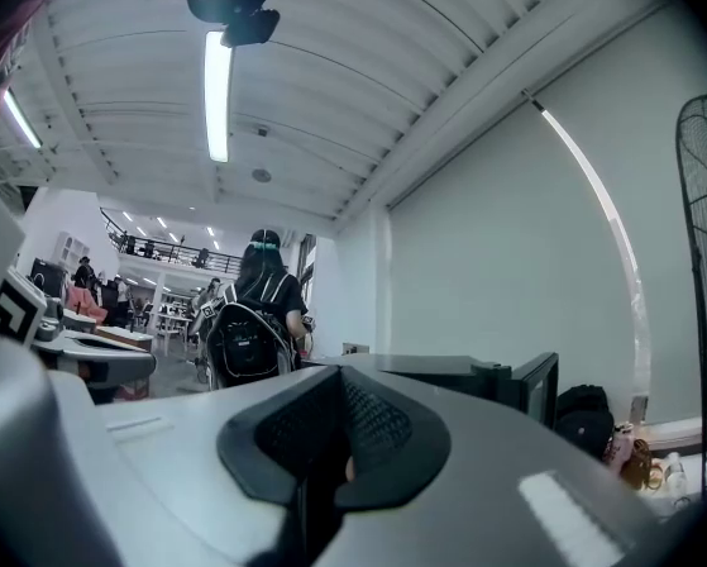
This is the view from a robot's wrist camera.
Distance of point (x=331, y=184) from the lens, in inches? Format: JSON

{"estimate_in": 87.9}

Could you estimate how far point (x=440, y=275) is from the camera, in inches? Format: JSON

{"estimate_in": 55.9}

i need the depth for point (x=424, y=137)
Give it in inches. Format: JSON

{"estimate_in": 53.0}

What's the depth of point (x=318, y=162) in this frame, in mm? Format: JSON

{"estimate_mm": 1885}

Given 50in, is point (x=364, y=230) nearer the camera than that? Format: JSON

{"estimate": false}

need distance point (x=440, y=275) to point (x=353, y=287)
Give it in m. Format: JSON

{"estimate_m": 1.061}

